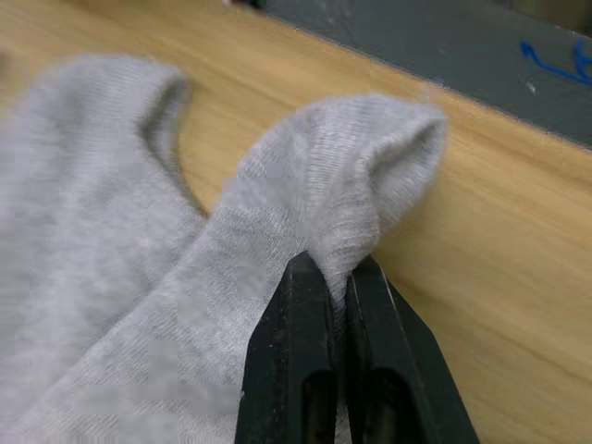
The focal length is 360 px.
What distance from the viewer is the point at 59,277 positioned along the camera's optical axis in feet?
0.360

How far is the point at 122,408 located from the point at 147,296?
1.13 inches

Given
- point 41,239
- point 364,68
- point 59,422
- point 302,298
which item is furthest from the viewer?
point 364,68

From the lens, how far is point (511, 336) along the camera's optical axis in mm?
107

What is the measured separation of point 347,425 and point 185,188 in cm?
8.4

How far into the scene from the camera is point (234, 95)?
134mm

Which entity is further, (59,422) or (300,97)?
(300,97)

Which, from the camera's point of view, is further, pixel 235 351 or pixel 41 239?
pixel 41 239

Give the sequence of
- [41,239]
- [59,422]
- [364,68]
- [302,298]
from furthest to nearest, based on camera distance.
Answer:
[364,68], [41,239], [59,422], [302,298]

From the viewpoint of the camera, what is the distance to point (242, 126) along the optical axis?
128 millimetres

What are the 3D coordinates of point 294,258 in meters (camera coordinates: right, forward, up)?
(-0.001, 0.086, -0.010)

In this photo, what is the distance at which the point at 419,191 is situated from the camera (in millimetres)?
93

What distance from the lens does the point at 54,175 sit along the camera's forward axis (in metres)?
0.120

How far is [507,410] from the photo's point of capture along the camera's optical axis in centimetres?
10.2

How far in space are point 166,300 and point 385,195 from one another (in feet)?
0.209

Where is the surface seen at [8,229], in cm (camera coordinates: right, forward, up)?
(-9.4, 11.5, -0.4)

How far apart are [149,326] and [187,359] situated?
1.3 cm

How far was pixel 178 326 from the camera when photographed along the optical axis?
0.309 ft

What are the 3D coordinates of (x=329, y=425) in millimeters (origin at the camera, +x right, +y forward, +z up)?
(5, 61, -35)

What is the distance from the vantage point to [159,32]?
0.145 m

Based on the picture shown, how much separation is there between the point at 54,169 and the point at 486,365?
15.0cm
